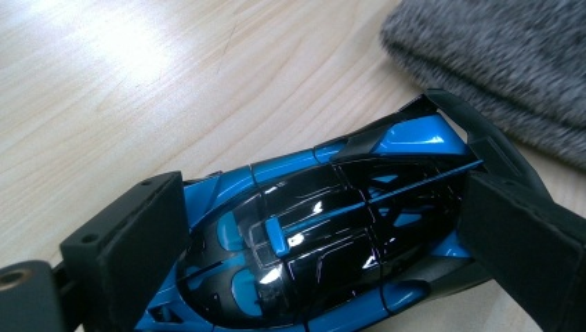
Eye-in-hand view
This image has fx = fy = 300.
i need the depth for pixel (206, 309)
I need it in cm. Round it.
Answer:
9 centimeters
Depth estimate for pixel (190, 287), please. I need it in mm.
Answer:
88 millimeters
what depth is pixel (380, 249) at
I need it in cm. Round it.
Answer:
9 centimeters
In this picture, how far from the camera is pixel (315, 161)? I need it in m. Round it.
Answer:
0.11 meters
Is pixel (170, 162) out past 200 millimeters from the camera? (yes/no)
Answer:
no
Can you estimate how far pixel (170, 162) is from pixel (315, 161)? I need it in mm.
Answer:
69 millimeters
